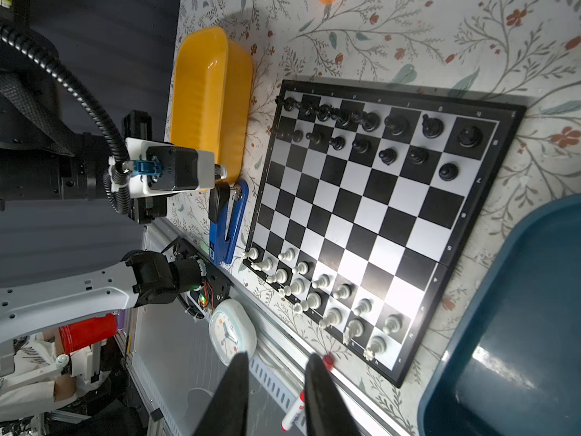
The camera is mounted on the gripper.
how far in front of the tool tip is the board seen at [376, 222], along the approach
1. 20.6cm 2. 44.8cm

1.

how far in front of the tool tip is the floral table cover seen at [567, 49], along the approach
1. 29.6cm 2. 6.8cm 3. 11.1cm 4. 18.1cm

4.

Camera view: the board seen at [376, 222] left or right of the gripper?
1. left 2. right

2.

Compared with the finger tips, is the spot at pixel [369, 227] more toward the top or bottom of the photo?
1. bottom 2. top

2.

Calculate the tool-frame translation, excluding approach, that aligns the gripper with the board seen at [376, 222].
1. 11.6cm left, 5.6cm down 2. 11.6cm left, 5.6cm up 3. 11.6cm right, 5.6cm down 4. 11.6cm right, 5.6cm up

3.

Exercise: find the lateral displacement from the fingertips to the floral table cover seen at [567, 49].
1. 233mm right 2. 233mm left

1.

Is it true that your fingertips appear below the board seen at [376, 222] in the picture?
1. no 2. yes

2.

